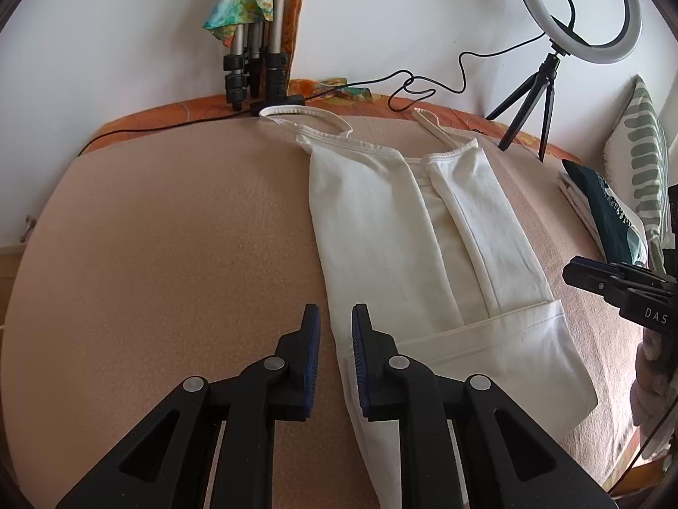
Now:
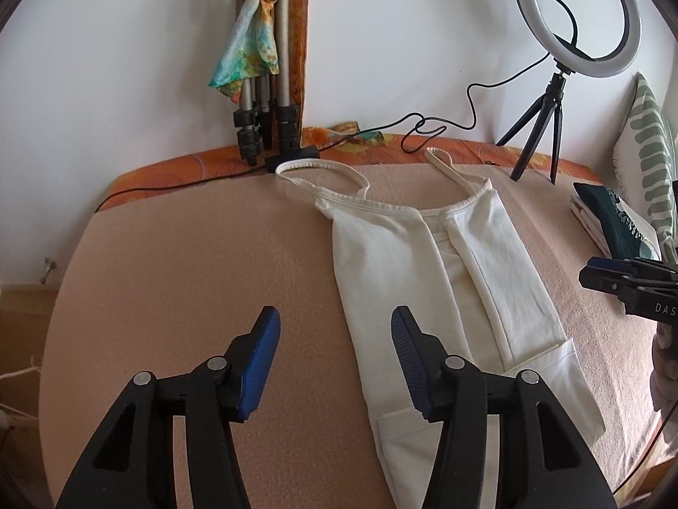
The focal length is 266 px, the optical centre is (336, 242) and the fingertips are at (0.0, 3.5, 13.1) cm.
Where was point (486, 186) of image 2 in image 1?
[472, 144]
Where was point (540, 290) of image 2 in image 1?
[526, 248]
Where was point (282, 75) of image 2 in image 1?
[275, 24]
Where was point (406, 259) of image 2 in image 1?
[385, 195]
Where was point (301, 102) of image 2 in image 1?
[291, 52]
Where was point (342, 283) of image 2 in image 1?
[316, 211]
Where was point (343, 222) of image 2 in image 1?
[322, 155]
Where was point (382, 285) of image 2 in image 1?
[359, 215]
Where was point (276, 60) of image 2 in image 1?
[271, 8]
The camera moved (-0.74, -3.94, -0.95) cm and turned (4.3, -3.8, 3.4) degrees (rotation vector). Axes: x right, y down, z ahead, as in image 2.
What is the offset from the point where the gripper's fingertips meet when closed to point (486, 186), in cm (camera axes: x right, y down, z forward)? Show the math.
Same point in image 1: (472, 144)
Lens distortion: too large to triangulate
Estimated depth: about 26.8 cm
Right of the camera: about 17.4 cm
Down from the camera: about -6.5 cm
From the fingertips = (right, down, depth) - fingertips = (17.4, -6.5, 26.8) - (0.0, 3.5, 13.1) = (17.4, -10.0, 13.7) cm
Between the fingers? no
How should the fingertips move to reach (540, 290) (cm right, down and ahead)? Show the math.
Same point in image 1: (526, 248)
Lens distortion: too large to triangulate
Estimated depth: about 20.4 cm
Right of the camera: about 20.4 cm
Down from the camera: about 4.8 cm
From the fingertips = (right, down, depth) - fingertips = (20.4, 4.8, 20.4) - (0.0, 3.5, 13.1) = (20.4, 1.3, 7.3) cm
Between the fingers? no
